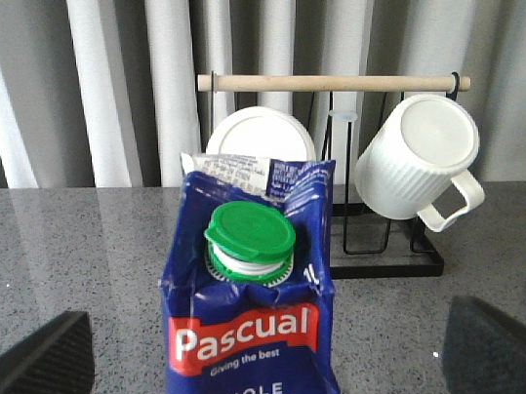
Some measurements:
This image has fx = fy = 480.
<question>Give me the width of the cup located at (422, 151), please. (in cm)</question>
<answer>10.1 cm.</answer>
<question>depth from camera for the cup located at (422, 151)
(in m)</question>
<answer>0.384 m.</answer>
